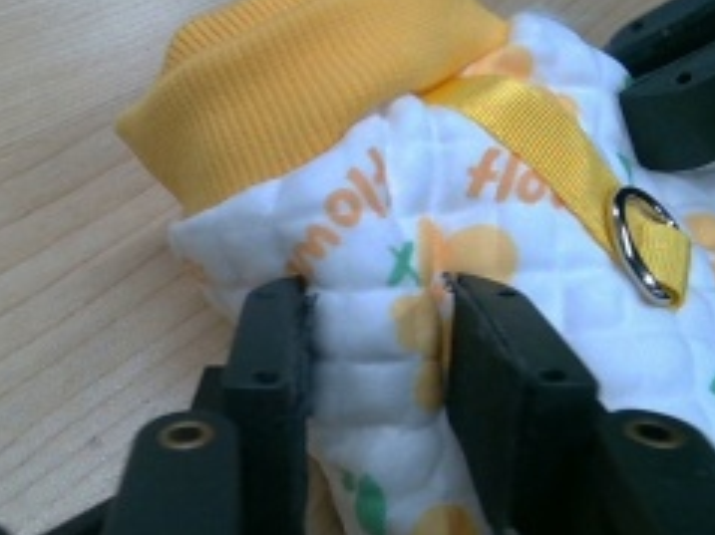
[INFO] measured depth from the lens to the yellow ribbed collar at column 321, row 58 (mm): 112
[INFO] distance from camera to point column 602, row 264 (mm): 98
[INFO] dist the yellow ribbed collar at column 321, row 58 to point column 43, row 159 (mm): 85
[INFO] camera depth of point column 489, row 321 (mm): 84
